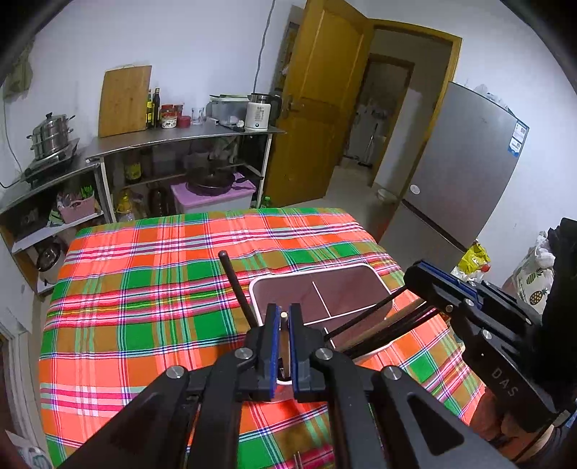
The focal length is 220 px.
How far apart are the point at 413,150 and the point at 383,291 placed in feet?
9.455

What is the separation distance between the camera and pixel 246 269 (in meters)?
0.378

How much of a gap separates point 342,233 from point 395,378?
0.506 m

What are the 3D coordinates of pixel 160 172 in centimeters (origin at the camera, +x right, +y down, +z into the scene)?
(-83.0, -52.9, 122.6)

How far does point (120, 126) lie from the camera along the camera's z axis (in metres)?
0.891

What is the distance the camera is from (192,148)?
4.273 feet

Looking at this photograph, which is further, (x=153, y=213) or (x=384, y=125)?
(x=384, y=125)

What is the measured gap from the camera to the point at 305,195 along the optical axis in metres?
2.071

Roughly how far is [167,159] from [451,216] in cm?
172.6

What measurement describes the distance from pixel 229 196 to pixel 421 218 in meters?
1.147

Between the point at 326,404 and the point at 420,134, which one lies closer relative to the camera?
the point at 326,404

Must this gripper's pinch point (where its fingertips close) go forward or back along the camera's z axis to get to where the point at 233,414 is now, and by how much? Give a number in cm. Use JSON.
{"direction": "back", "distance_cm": 7.8}

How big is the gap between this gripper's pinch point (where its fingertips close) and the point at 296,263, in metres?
0.288

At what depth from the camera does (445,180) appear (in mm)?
877

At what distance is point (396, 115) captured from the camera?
2254 mm

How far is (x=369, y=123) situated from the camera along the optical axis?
3.212 metres

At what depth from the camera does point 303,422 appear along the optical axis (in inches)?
8.66

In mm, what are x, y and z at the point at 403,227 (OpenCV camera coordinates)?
(675, -144, 1147)

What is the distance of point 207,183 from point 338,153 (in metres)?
1.342

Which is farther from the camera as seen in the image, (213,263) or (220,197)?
(220,197)

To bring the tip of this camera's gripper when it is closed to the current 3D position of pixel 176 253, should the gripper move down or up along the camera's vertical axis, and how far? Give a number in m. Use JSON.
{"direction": "up", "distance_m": 0.034}

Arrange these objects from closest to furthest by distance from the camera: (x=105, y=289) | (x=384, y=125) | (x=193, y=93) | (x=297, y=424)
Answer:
(x=297, y=424) < (x=105, y=289) < (x=193, y=93) < (x=384, y=125)

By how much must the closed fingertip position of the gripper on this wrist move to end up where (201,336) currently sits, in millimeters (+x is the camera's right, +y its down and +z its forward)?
(-116, 80, 144)

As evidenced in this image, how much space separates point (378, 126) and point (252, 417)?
167.43 inches

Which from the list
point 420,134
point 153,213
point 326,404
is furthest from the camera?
point 420,134

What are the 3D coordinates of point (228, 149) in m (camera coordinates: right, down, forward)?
(-0.417, -0.737, 1.436)

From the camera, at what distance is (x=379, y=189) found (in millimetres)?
2716
